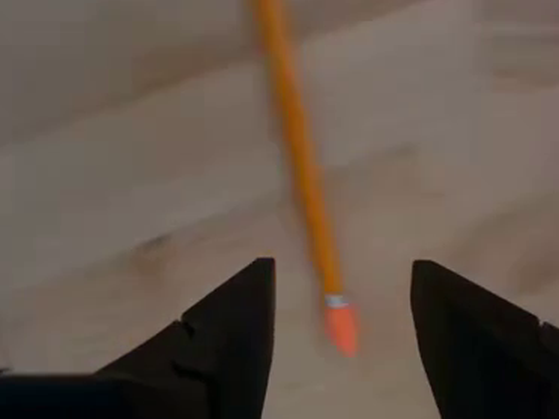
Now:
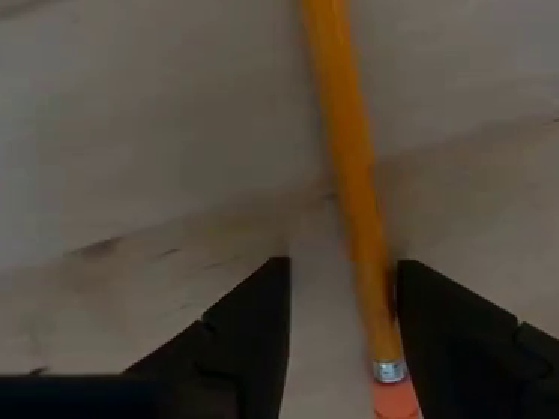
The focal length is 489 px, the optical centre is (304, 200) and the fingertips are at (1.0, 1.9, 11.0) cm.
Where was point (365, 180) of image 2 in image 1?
[312, 186]
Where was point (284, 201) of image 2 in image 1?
[266, 202]
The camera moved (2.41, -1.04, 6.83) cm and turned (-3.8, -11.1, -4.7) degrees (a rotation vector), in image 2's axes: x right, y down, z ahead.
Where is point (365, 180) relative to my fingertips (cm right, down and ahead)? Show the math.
In image 1: (312, 186)
Lens distortion: small
With the camera's turn undone = (312, 186) rotated by (3.8, 11.1, 4.7) degrees = (411, 157)
Disparity in x = 411 − 365 = 46 px
Pixels from centre = 411 − 304 = 107 px
Depth = (focal length × move right − pixels from centre × move ahead) / disparity = (489 × 2.41 − 107 × 6.83) / 46 = (1178.49 − 730.81) / 46 = 447.68 / 46 = 9.7 cm
Right of the camera = (x − centre x) × depth / focal length = (365 − 304) × 9.7 / 489 = 1.2 cm
Down from the camera = (y − centre y) × depth / focal length = (180 − 200) × 9.7 / 489 = -0.4 cm
Offset = (right, down, depth) − fingertips = (1.2, -0.4, 9.7) − (1.0, 1.9, 11.0) = (0.2, -2.3, -1.3) cm
Between the fingers? no
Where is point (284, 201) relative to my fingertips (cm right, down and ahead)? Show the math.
In image 1: (266, 202)
Lens distortion: small
With the camera's turn undone = (266, 202) rotated by (3.8, 11.1, 4.7) degrees = (362, 170)
Disparity in x = 362 − 284 = 78 px
Pixels from centre = 362 − 304 = 58 px
Depth = (focal length × move right − pixels from centre × move ahead) / disparity = (489 × 2.41 − 58 × 6.83) / 78 = (1178.49 − 396.14) / 78 = 782.35 / 78 = 10.0 cm
Right of the camera = (x − centre x) × depth / focal length = (284 − 304) × 10.0 / 489 = -0.4 cm
Down from the camera = (y − centre y) × depth / focal length = (201 − 200) × 10.0 / 489 = 0.0 cm
Offset = (right, down, depth) − fingertips = (-0.4, 0.0, 10.0) − (1.0, 1.9, 11.0) = (-1.4, -1.9, -1.0) cm
Between the fingers? no
